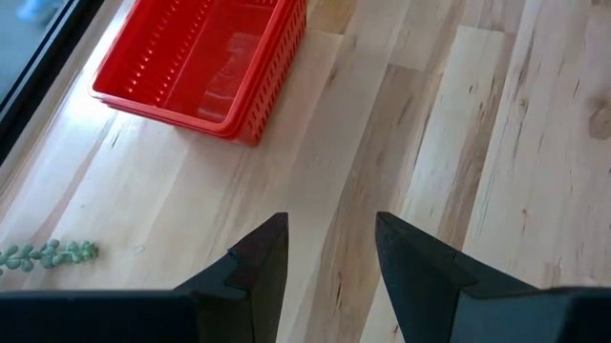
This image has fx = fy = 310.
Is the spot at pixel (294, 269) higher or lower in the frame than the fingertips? The spot at pixel (294, 269) is lower in the frame.
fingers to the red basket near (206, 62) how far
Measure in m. Distance from the claw tips to the red basket near (206, 62) is estimated at 0.224 meters.
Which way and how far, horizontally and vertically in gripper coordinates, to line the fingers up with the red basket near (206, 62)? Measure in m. The sideways and vertical offset from the gripper's axis to the red basket near (206, 62) is 0.100 meters to the left and 0.056 meters up.
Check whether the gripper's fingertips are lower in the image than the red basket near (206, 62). Yes.
